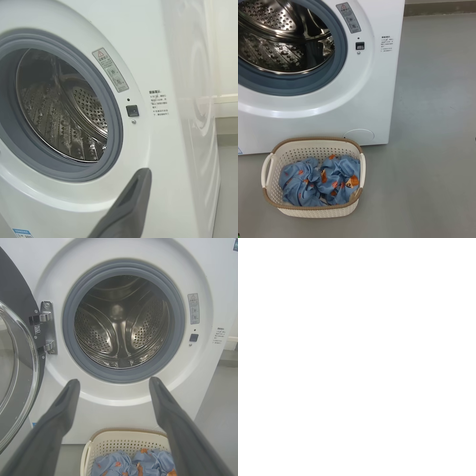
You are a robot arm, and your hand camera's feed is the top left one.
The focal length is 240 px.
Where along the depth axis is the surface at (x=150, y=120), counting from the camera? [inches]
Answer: About 17.0in
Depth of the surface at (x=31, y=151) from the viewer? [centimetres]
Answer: About 64.3cm
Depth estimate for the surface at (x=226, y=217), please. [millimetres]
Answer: About 678mm
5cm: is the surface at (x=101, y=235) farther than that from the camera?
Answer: Yes
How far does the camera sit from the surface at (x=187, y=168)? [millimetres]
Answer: About 437mm
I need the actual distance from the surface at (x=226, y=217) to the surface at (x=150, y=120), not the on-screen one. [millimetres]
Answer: About 488mm
